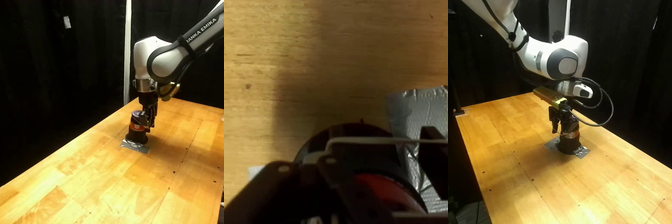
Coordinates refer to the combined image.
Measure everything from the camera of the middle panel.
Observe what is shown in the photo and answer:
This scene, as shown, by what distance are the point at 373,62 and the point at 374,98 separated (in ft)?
0.090

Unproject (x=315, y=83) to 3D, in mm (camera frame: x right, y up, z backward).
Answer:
(-16, 22, -241)

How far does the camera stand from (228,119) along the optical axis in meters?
0.245

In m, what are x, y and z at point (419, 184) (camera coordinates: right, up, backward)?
(0.067, -0.058, -0.255)

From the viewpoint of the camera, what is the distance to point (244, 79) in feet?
0.782

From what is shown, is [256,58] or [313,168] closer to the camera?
[313,168]

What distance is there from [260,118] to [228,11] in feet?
0.277

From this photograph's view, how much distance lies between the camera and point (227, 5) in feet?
0.743

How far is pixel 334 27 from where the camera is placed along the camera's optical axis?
23.2 centimetres

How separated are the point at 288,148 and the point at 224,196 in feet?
0.223

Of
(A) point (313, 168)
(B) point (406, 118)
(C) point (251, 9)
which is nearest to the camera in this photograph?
(A) point (313, 168)

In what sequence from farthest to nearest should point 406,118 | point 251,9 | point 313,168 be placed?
point 406,118 → point 251,9 → point 313,168

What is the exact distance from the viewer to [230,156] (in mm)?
251

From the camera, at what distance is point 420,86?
0.244m

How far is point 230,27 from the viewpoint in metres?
0.230

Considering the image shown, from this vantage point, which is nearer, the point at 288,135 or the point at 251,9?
the point at 251,9

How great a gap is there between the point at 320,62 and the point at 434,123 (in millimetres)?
102

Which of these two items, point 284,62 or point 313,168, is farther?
point 284,62

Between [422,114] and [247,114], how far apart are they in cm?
13.7

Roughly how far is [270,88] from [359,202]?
0.540 feet

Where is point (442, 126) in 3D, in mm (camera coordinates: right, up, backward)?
(84, -11, -250)

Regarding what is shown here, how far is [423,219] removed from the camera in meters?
0.096

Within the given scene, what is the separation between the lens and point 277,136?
0.816ft
